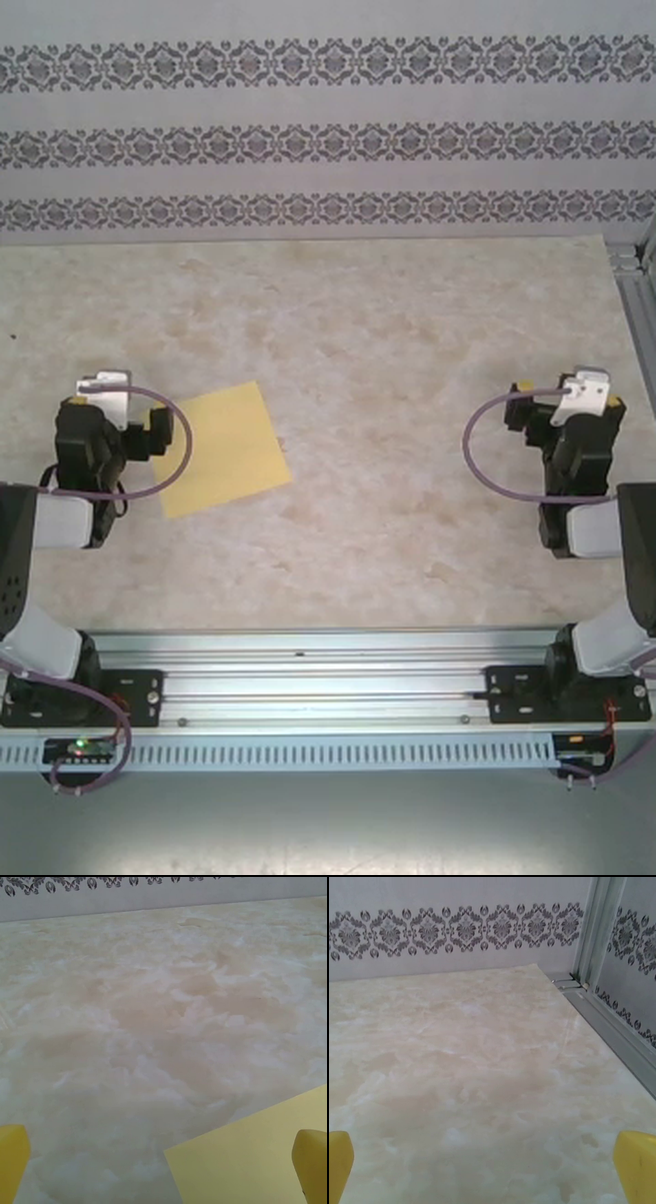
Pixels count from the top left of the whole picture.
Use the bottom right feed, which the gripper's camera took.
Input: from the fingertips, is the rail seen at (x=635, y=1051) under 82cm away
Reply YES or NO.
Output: YES.
